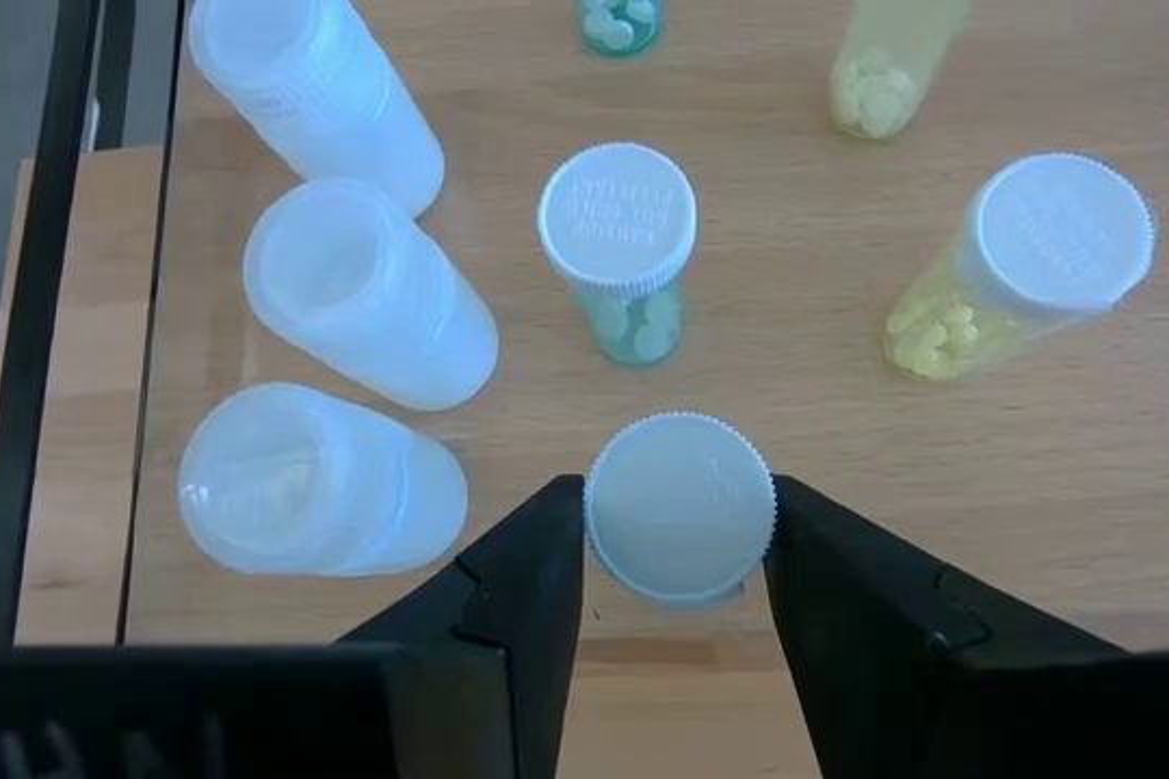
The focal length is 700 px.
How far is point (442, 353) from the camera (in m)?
0.147
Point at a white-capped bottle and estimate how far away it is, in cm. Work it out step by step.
Location: (323, 494)
Endpoints: (322, 394), (322, 574)
Apparent size = 574 - 394 = 180 px
True size ≈ 3.0 cm
Distance from the camera = focal length * true size / apparent size = 700 * 3.0 / 180 = 11.7 cm
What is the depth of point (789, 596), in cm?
9.1
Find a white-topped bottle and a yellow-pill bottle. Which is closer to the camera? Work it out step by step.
White-topped bottle: pixel (289, 55), depth ≈ 13.1 cm
Yellow-pill bottle: pixel (1044, 260), depth ≈ 10.8 cm
Comparison: 10.8 < 13.1
Closer: yellow-pill bottle
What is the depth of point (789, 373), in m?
0.170
